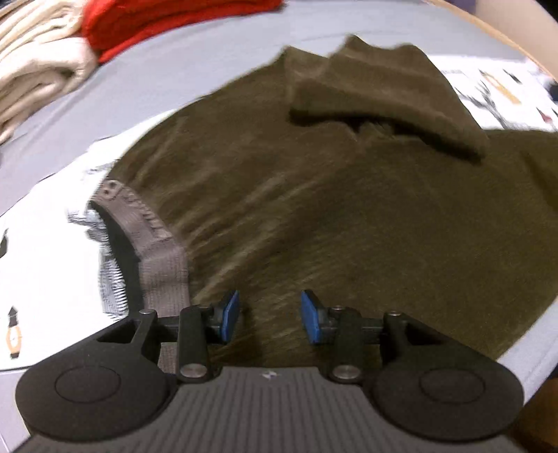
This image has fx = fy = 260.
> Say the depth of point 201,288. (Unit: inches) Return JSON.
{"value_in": 8.0}
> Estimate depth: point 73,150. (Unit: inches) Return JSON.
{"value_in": 13.3}
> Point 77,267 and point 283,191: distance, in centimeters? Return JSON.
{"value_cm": 25.7}
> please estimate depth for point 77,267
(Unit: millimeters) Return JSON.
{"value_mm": 247}
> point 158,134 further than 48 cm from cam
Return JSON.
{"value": false}
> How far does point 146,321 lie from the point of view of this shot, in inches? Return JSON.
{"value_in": 3.4}
